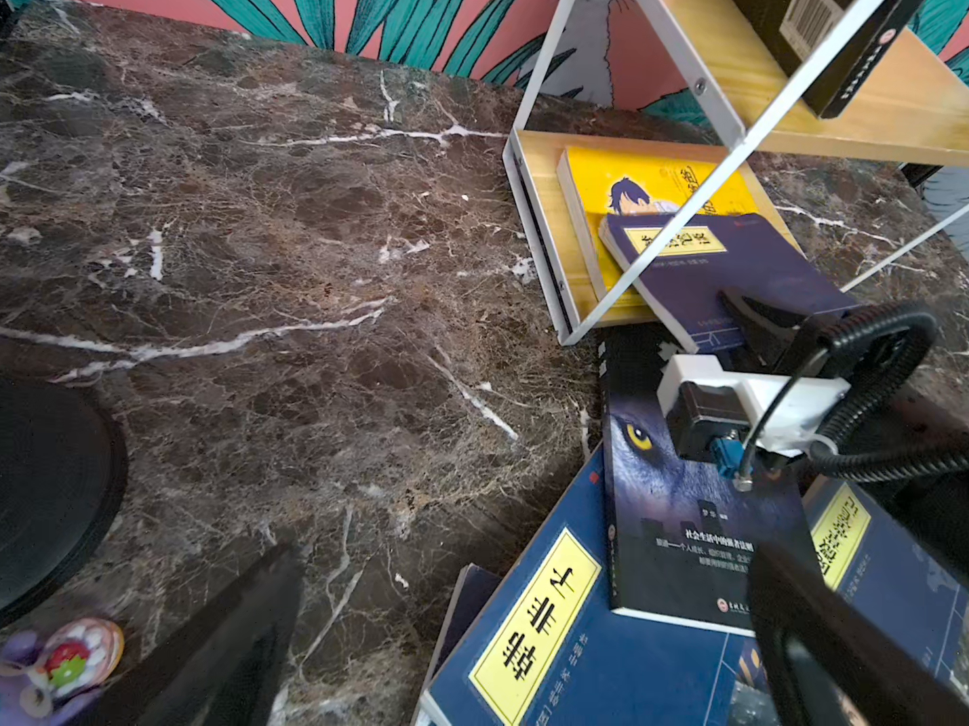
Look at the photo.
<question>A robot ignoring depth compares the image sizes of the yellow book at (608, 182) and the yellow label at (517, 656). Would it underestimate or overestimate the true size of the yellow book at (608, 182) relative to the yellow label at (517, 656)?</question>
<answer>underestimate</answer>
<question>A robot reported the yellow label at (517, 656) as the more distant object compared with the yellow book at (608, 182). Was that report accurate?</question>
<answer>no</answer>
